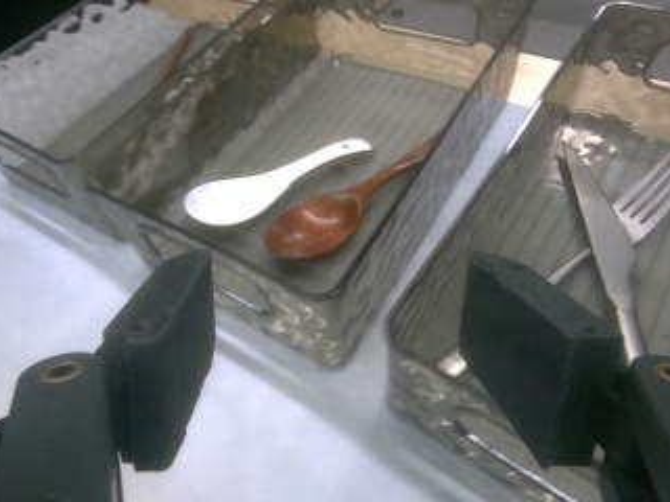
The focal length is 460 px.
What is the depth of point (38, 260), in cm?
31.4
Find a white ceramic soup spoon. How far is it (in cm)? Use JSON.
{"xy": [273, 189], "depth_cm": 29.9}
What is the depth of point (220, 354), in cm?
25.3
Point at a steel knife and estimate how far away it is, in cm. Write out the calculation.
Pixel: (610, 245)
Opposite edges: (593, 254), (633, 242)
Size in the image = √((633 − 593)² + (254 − 242)²) = 42 px
Physical size ≈ 2.4 cm
Distance from the camera = focal length × physical size / size in the image = 460 × 2.4 / 42 = 26.3 cm
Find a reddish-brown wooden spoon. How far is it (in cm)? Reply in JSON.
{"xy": [325, 220], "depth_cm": 26.7}
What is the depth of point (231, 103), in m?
0.321
